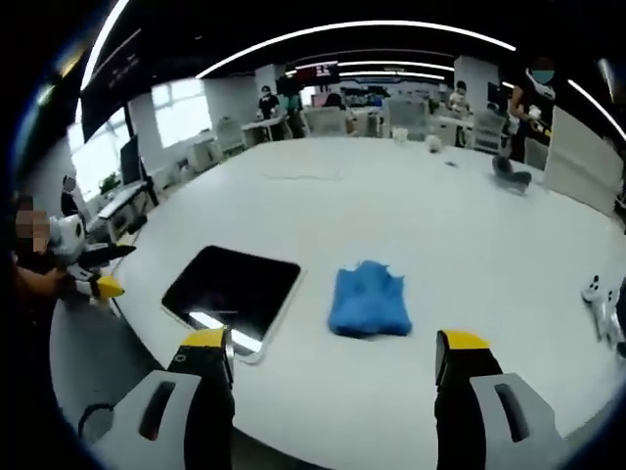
In the depth comparison of pixel (307, 172) and pixel (261, 71), the closer one is pixel (307, 172).
The estimated depth of pixel (489, 240) from the camera is 30.5 centimeters.
From the viewpoint of this photo, pixel (383, 72) is 388.3 centimeters away.
Pixel (363, 196) sits 47.2 centimeters from the camera.
The estimated depth of pixel (298, 72) from the camera is 233.2 centimeters.
The distance between the lens and pixel (375, 236) is 35.1 centimeters.
The real-world distance between pixel (489, 240) and pixel (363, 196) is approximately 29.9 centimeters.
